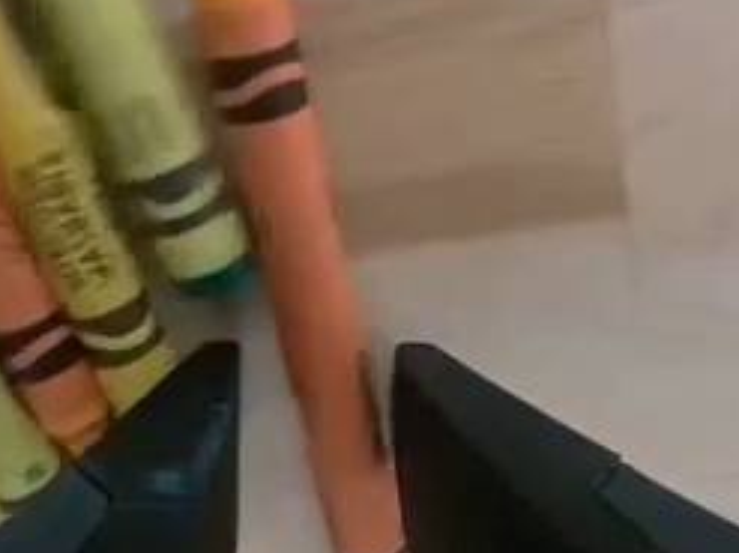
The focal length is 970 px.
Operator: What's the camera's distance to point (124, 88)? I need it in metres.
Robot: roughly 0.085 meters
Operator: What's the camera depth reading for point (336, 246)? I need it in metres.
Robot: roughly 0.098 meters
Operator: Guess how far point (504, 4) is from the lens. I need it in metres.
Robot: roughly 0.090 meters
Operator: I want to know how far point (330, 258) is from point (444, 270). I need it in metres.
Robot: roughly 0.013 meters
